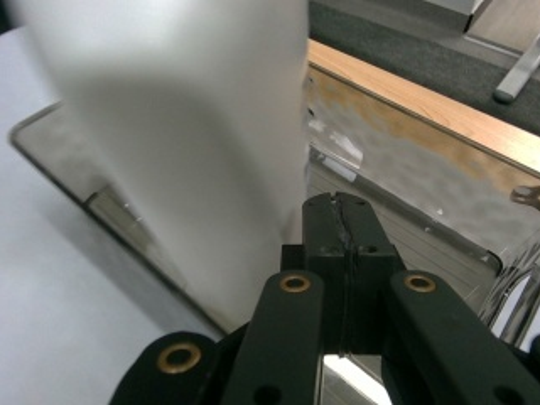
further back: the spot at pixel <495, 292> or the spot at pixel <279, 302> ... The spot at pixel <495, 292>.
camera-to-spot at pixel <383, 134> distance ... 224 millimetres.
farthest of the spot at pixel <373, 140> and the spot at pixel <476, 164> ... The spot at pixel <373, 140>.
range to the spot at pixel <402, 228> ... 241 millimetres.
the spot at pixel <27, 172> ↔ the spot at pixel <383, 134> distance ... 271 millimetres.
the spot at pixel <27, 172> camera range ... 301 millimetres.
